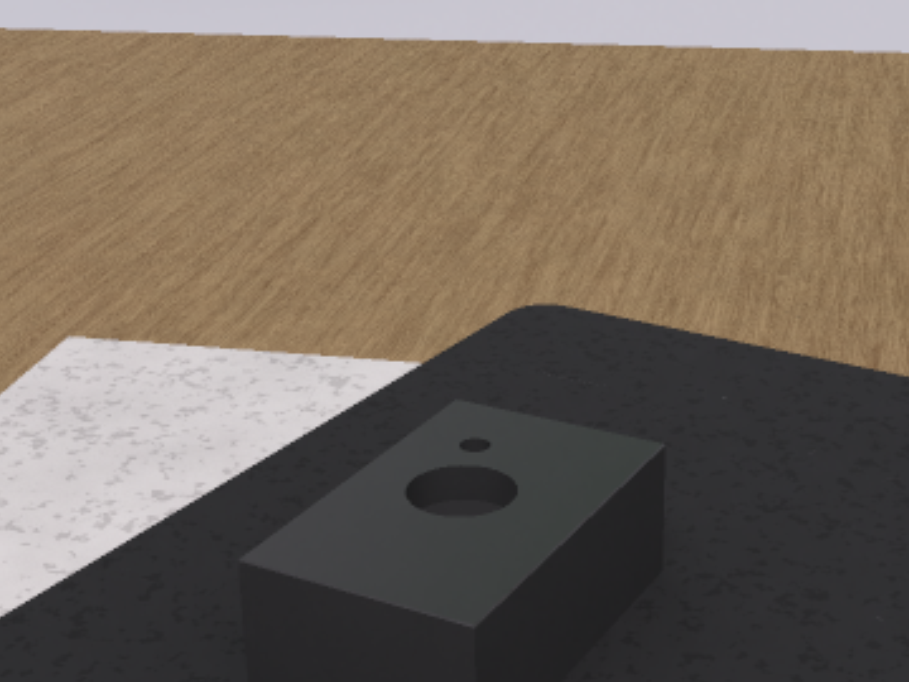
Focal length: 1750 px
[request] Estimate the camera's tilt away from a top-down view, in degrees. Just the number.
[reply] 68
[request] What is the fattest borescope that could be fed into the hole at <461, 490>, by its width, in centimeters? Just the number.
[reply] 3.0
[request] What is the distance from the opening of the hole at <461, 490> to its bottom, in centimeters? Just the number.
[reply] 1.1
